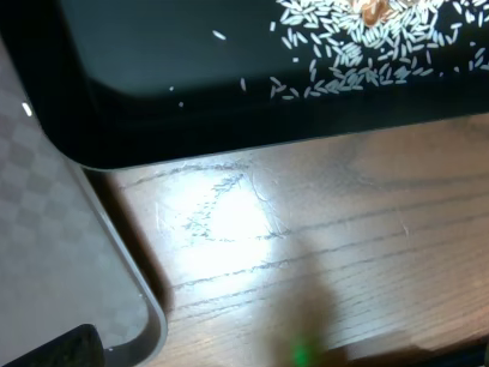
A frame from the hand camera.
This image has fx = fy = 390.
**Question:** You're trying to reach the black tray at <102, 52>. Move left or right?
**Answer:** left

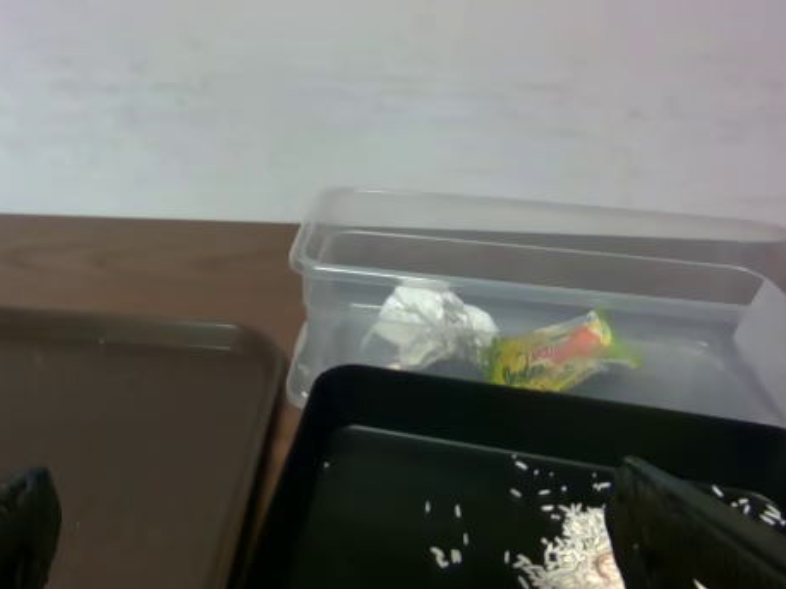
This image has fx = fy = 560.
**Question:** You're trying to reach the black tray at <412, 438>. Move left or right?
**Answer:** right

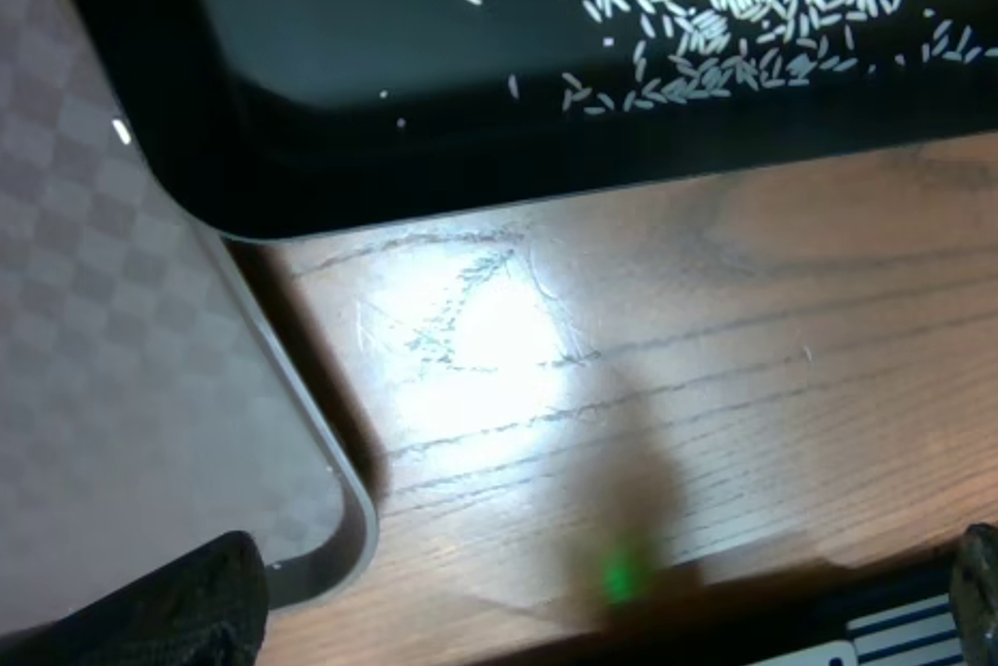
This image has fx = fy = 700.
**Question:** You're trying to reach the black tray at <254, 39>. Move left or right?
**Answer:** left

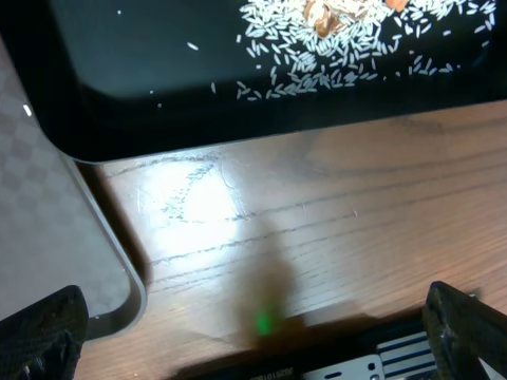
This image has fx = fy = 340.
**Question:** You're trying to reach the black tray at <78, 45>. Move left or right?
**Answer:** left

